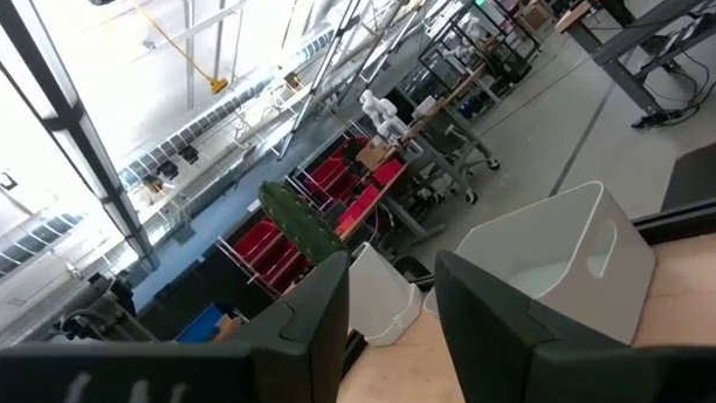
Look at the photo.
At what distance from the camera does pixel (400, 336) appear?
61 centimeters
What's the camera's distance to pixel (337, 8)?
449 centimeters
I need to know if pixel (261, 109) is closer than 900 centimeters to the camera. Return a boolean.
true
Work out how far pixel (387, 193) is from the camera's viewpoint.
392 centimeters
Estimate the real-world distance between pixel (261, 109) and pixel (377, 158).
162 centimeters
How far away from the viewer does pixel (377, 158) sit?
385 centimeters
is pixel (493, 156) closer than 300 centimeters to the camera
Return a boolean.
false
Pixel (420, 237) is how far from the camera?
394 centimeters
